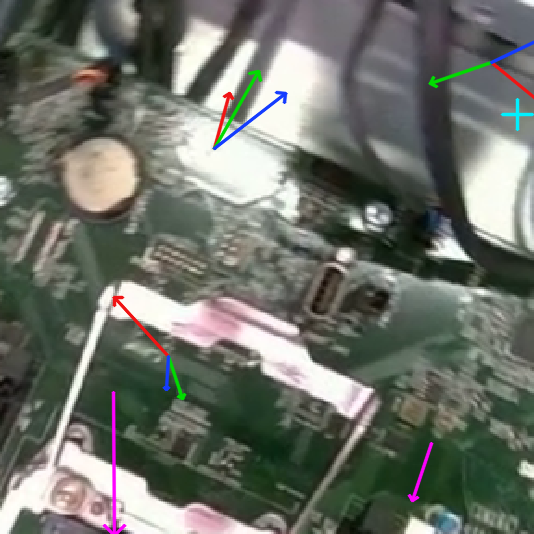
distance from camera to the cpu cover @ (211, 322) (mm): 213
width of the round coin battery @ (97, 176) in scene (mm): 22
